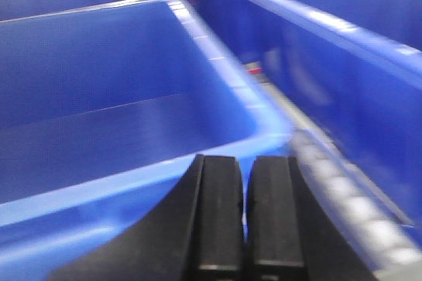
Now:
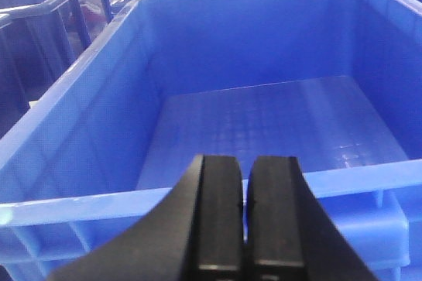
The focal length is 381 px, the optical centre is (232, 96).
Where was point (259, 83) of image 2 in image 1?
[99, 108]
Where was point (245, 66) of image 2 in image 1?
[80, 93]
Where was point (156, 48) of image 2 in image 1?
out of view
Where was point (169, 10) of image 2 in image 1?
out of view
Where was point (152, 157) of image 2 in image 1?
out of view
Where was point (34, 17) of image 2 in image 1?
out of view
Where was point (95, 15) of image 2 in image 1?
out of view
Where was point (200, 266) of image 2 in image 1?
on the gripper
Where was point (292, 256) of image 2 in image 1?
on the gripper
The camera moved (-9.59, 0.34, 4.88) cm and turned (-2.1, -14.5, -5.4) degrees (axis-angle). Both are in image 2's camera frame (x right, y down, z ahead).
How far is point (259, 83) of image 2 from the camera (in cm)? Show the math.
In image 1: (99, 108)
Lens distortion: small
Corrected for the turn = (99, 108) rotated by (2.1, 14.5, 5.4) degrees = (200, 86)
Shift in x = 200 - 259 = -59 px
Pixels from centre = 200 - 232 = -32 px
Depth = (focal length * move right - pixels from centre * move ahead) / shift = (381 * (-9.59) - (-32) * 4.88) / (-59) = (-3653.79 - (-156.16)) / (-59) = -3497.63 / (-59) = 59.3 cm
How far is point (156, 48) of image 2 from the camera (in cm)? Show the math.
In image 1: out of view, so can't triangulate
Depth by eye ~ 55.7 cm
